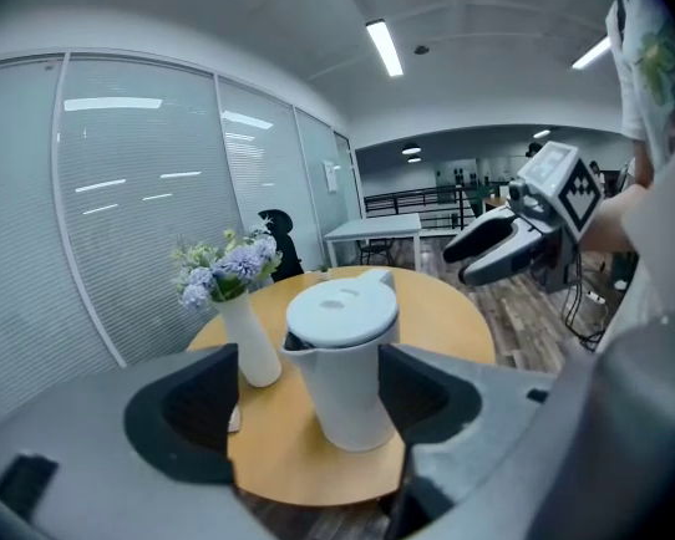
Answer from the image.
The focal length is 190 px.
From the viewpoint of this photo, the surface at [426, 103] is 258 centimeters away.
From where the picture was taken, the surface at [197, 402] is about 5 centimeters away.
The surface at [389, 253] appears at a camera distance of 257 centimeters.
Between the surface at [259, 235] and the surface at [191, 268], the one that lies farther from the camera is the surface at [259, 235].
Of the surface at [470, 181] and the surface at [426, 307], the camera is closer to the surface at [426, 307].
In the real scene, the surface at [426, 307] and the surface at [259, 235] are separated by 54 centimeters, point to point.
